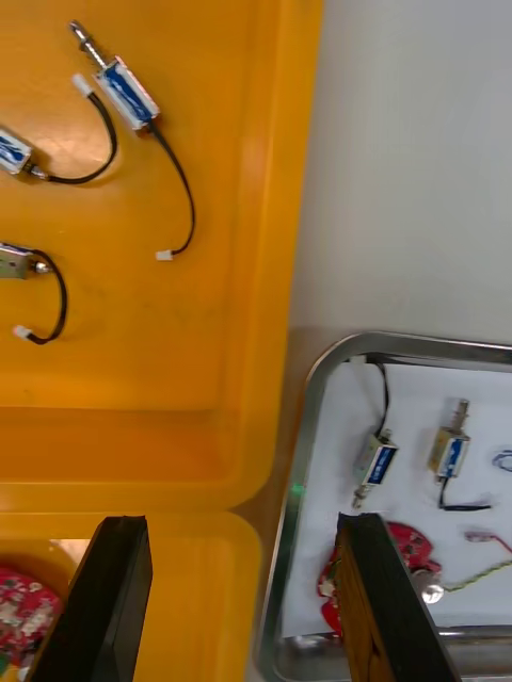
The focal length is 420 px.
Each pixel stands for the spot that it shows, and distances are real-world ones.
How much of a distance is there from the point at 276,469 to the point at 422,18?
27.0 centimetres

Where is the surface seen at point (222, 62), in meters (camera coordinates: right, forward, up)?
(-0.012, 0.209, 0.135)

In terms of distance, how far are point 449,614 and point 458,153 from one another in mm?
336

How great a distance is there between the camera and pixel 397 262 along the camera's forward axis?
24.9 centimetres

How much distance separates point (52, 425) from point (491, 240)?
277mm

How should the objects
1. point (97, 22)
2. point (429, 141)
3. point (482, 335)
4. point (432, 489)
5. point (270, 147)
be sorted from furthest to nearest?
1. point (432, 489)
2. point (482, 335)
3. point (429, 141)
4. point (97, 22)
5. point (270, 147)

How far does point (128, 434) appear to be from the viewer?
22.4 centimetres

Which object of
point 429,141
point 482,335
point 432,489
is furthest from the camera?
point 432,489

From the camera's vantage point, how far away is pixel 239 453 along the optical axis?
0.189 m

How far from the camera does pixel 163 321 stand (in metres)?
0.236

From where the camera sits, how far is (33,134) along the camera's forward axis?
8.02 inches

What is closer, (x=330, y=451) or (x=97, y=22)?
(x=97, y=22)

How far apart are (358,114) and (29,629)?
0.356m

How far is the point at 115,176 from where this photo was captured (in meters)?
0.214

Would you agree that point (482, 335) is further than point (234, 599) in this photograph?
Yes

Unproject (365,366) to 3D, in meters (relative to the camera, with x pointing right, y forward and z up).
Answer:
(0.074, 0.259, -0.022)

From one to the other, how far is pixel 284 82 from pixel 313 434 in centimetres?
17.1

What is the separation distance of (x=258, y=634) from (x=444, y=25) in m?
0.378

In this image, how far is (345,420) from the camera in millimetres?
266

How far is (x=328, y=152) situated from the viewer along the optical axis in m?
0.229

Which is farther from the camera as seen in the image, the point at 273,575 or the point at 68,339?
the point at 273,575

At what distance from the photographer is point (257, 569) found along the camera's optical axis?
20.6 cm

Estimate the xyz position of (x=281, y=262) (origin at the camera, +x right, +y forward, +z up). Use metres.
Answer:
(0.014, 0.172, 0.028)
